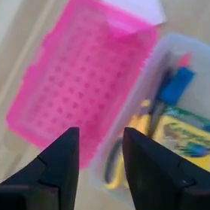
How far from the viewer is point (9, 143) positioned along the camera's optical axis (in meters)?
0.378

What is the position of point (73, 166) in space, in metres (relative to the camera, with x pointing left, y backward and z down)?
(0.012, -0.087, 0.022)

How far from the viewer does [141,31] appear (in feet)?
1.117

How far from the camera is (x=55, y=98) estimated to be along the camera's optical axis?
0.355 meters

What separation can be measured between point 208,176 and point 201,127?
25.6 cm

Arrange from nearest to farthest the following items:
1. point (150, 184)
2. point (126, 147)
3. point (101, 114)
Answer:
point (150, 184) < point (126, 147) < point (101, 114)

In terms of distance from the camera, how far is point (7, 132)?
0.382 metres

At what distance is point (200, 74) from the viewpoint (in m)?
0.325

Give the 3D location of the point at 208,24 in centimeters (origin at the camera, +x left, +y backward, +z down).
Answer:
(-13.4, -33.4, -10.6)

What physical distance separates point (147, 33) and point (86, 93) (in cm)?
11.8

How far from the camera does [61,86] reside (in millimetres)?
355

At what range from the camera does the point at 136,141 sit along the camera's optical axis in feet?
0.305

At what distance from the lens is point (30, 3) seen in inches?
15.97

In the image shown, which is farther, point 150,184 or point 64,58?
point 64,58

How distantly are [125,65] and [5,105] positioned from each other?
8.07 inches

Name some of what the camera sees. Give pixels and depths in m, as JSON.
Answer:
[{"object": "yellow-green crayon box", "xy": [189, 132], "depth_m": 0.287}]

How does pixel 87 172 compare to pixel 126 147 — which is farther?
pixel 87 172

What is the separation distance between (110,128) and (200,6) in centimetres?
20.4
